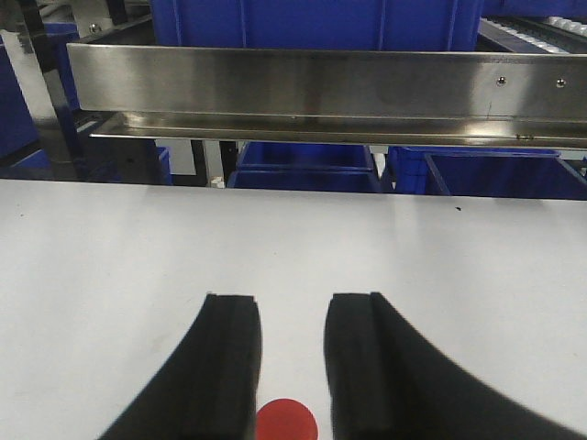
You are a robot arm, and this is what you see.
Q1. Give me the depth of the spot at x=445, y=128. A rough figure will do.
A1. 50 centimetres.

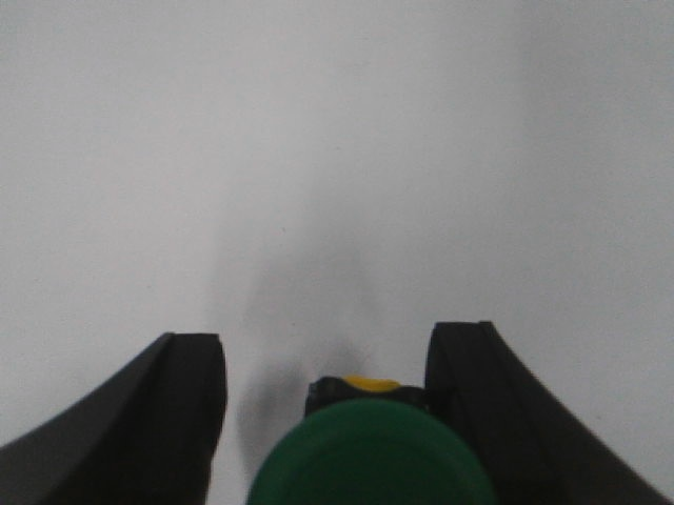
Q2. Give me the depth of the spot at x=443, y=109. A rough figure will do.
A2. 17 centimetres.

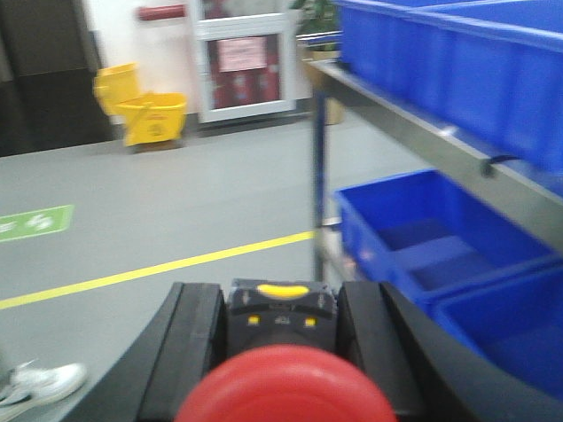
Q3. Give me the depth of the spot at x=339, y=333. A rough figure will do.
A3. 11 centimetres.

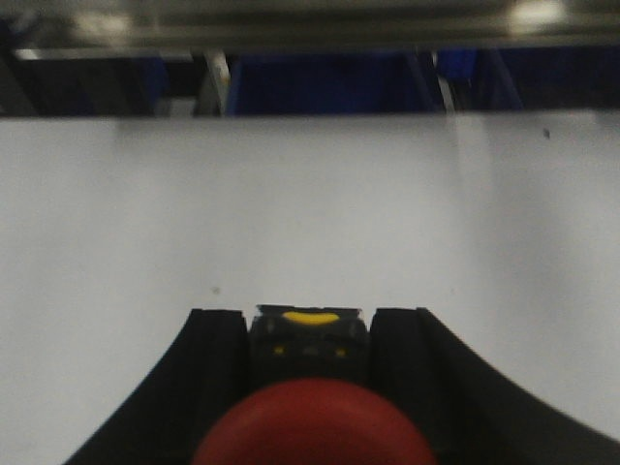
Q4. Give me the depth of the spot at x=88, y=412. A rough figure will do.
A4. 29 centimetres.

